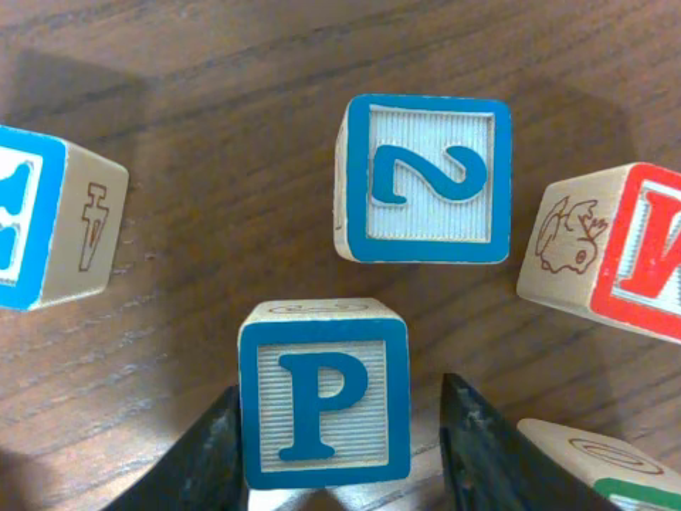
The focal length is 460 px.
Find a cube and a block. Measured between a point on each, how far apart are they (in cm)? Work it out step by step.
Cube: pixel (424, 146), depth: about 8.3 cm
Block: pixel (4, 198), depth: about 7.7 cm
Difference in the image plane: about 7.3 cm
Depth difference = 8.3 - 7.7 = 0.6 cm
Straight-line distance = sqrt(difference in the image plane^2 + depth difference^2) = sqrt(7.3^2 + 0.6^2) = 7.3 cm
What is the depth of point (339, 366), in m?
0.08
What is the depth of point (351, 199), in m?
0.08
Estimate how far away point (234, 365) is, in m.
0.11
